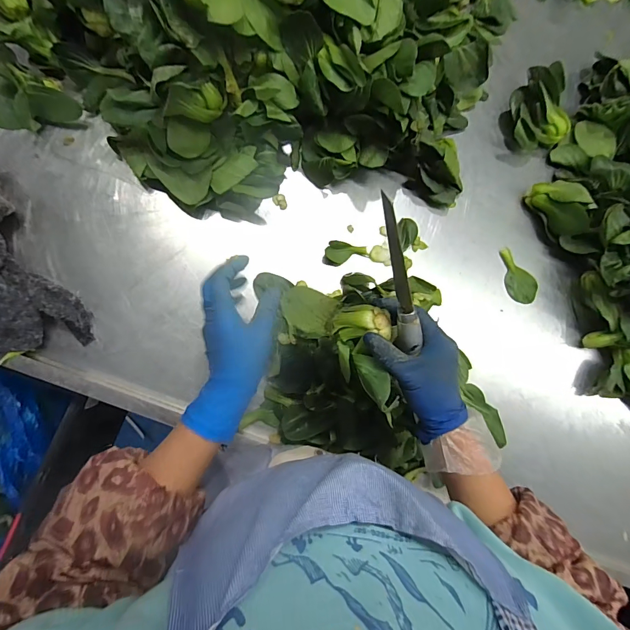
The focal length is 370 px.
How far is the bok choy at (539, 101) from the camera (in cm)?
57.7
